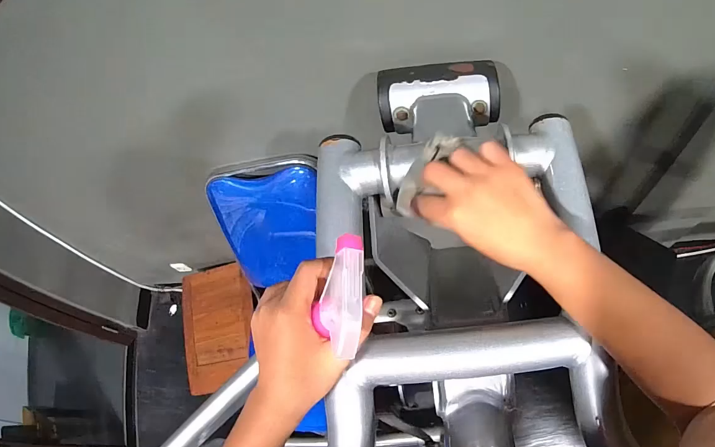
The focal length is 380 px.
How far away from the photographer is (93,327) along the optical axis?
1489mm

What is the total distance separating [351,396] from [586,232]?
284mm

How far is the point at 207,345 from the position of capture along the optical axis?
4.077 ft

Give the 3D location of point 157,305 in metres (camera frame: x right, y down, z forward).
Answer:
(-1.045, 0.386, 1.733)

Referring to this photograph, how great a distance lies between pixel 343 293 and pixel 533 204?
0.178 metres

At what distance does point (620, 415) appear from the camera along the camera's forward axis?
0.262 meters

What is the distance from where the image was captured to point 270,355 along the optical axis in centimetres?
28.8

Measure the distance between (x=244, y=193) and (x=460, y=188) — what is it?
630mm

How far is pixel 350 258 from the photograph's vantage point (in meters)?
0.272

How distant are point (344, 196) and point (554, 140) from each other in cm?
23.4

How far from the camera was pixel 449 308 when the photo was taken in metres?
0.781

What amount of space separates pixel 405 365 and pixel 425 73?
395 millimetres

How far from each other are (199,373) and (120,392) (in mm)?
742

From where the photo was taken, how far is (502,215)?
30.8 centimetres

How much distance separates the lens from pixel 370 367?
33.8 centimetres

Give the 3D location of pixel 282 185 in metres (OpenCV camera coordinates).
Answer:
(-0.165, -0.082, 0.822)

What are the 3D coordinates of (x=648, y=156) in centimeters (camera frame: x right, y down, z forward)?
(69.4, -18.2, 72.0)

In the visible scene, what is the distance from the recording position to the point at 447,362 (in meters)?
0.325
